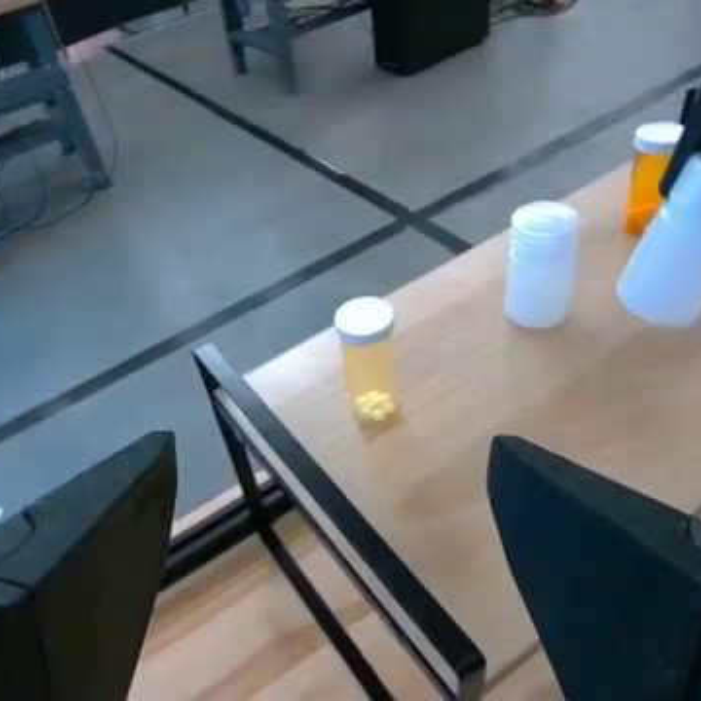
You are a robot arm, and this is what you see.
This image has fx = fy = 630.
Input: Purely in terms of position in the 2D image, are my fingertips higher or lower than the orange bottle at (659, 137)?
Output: The fingertips are lower in the 2D image.
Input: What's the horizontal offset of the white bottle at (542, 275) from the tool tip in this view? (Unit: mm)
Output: Close to 119 mm to the right.
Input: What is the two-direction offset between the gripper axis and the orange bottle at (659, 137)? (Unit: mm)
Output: The gripper should go 198 mm to the right and 51 mm up.
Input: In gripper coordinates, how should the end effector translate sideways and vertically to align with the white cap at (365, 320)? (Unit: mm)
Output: To center the white cap at (365, 320) on the tool axis, the gripper moves 23 mm to the right and 25 mm down.
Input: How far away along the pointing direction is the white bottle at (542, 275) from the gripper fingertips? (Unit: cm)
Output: Estimated 22.1 cm.
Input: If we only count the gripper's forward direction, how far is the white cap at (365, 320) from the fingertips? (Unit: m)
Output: Approx. 0.172 m.
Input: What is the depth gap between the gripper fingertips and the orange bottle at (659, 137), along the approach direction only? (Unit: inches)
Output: 10.9 in.
